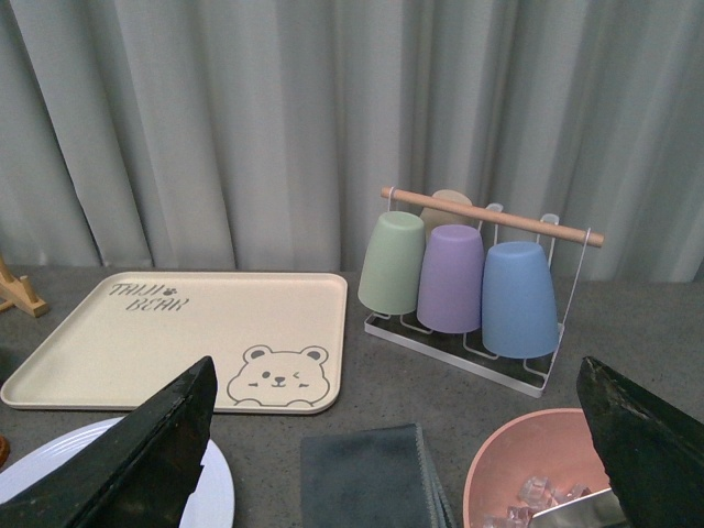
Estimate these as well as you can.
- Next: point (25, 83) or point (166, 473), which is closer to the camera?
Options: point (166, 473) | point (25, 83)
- point (166, 473)
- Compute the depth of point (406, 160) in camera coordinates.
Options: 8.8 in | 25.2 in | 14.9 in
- 25.2 in
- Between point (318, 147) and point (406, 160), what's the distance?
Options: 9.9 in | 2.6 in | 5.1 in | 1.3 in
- 5.1 in
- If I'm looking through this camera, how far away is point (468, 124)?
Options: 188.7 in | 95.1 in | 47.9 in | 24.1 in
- 24.1 in
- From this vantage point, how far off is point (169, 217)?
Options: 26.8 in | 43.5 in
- 26.8 in
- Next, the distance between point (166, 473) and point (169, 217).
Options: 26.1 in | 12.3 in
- 26.1 in
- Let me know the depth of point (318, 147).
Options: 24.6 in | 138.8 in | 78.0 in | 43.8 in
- 24.6 in
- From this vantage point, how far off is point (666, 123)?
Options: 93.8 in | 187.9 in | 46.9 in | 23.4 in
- 23.4 in
